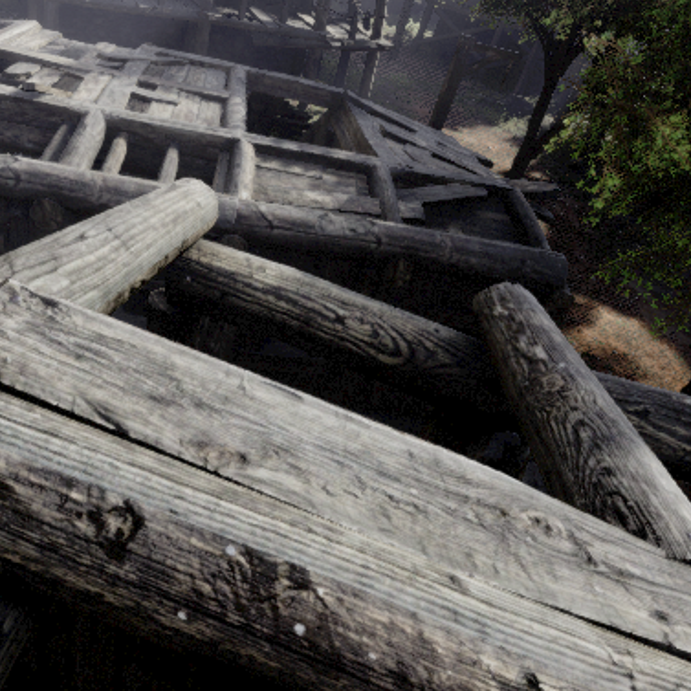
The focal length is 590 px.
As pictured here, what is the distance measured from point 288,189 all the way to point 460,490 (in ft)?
23.1

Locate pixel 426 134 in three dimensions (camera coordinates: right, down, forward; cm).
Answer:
(160, -435, 1195)

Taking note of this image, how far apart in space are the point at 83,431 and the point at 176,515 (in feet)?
1.09

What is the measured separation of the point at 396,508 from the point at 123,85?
32.1ft

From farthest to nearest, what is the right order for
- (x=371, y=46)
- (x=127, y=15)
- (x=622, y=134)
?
(x=371, y=46), (x=127, y=15), (x=622, y=134)

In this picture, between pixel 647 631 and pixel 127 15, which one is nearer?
pixel 647 631

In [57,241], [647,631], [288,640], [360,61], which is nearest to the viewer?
[288,640]

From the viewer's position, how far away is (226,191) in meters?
7.73

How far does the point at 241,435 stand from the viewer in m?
1.60

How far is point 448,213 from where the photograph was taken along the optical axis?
8978 millimetres

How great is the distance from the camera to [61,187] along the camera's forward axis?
20.8 feet

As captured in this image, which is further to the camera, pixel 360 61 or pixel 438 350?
pixel 360 61

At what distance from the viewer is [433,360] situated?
3929 mm

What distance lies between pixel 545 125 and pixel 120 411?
1172 inches

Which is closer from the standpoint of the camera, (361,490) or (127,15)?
(361,490)

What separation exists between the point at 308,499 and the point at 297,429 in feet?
0.72

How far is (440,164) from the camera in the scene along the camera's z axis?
10646 millimetres

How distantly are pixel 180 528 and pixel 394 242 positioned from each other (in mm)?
6430

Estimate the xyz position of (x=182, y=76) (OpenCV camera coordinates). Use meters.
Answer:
(-3.10, -5.14, 10.37)

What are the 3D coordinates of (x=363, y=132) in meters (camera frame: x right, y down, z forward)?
(0.30, -3.87, 10.38)

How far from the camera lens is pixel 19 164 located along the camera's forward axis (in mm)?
6218

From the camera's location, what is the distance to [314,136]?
1545cm

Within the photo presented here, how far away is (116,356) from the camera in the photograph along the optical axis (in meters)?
1.65
